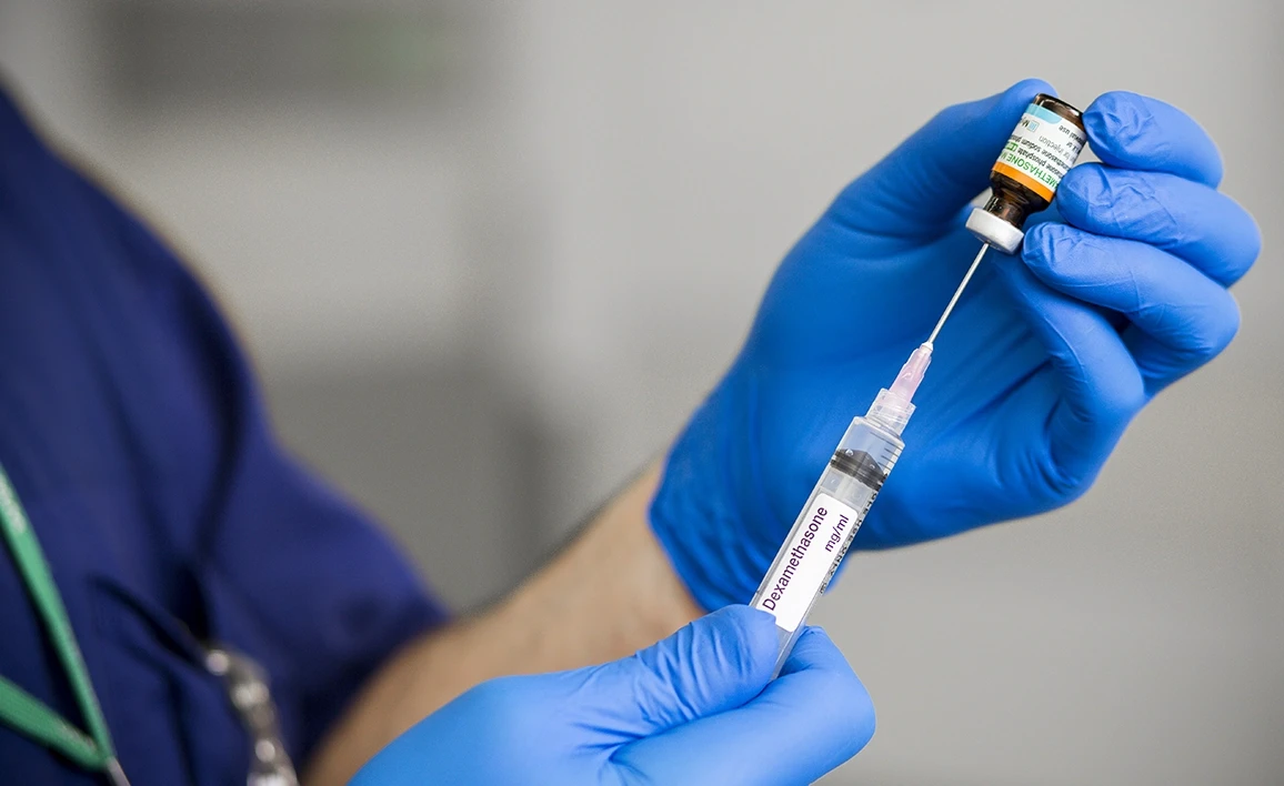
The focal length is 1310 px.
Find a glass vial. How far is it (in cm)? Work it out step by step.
Pixel: (1029, 171)
Edges: (989, 243), (1066, 103)
Span in the image = sqrt((1066 - 989)^2 + (243 - 103)^2) = 160 px
True span ≈ 3.7 cm
Distance from the camera = focal length * true span / span in the image = 1310 * 3.7 / 160 = 30.3 cm
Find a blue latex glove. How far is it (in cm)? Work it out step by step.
Pixel: (990, 353)
Edges: (656, 533), (1216, 179)
Span in the image = sqrt((1216 - 656)^2 + (533 - 179)^2) = 663 px
True span ≈ 17.7 cm
Distance from the camera = focal length * true span / span in the image = 1310 * 17.7 / 663 = 35.0 cm
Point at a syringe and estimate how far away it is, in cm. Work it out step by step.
Pixel: (842, 497)
Edges: (776, 671), (981, 247)
Span in the image = sqrt((981 - 776)^2 + (671 - 247)^2) = 471 px
True span ≈ 11.3 cm
Distance from the camera = focal length * true span / span in the image = 1310 * 11.3 / 471 = 31.4 cm
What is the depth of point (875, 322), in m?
0.37
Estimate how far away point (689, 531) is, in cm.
39.8
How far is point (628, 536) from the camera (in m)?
0.42
